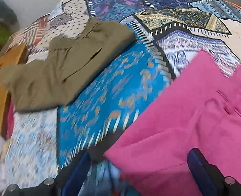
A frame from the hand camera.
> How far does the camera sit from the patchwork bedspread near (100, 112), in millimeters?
Its depth is about 180 millimeters.
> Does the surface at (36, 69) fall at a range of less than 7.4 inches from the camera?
no
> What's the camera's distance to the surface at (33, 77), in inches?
The surface at (33, 77) sits about 12.1 inches away.
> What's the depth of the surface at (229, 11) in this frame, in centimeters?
Approximately 33.0 centimeters.
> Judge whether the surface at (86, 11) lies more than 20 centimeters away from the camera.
yes
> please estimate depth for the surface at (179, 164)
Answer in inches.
The depth is 3.7 inches.
